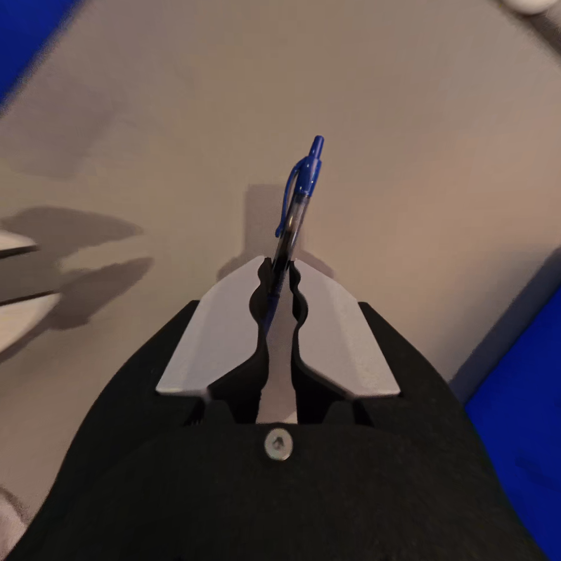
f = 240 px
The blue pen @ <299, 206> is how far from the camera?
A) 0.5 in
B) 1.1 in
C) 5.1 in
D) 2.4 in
C

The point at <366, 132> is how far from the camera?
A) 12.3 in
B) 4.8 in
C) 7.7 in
C

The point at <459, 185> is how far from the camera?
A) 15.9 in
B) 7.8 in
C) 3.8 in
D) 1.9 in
B

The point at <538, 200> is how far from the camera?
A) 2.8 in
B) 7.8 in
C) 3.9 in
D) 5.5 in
B

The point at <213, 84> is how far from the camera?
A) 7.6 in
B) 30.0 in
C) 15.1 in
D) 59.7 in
A

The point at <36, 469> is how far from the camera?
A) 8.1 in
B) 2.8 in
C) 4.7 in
A

